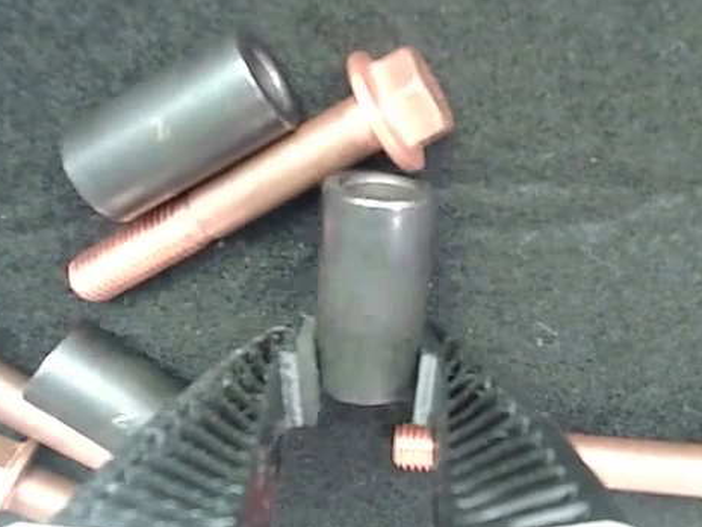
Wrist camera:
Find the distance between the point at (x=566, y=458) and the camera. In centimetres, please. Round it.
9 cm.

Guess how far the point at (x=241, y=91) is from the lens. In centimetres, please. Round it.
It's 12 cm away.

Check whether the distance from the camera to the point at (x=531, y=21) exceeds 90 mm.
Yes

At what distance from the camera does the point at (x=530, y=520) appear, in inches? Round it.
3 in.

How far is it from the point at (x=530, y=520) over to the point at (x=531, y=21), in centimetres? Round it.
That's roughly 8 cm.

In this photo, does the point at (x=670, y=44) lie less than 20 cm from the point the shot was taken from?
Yes

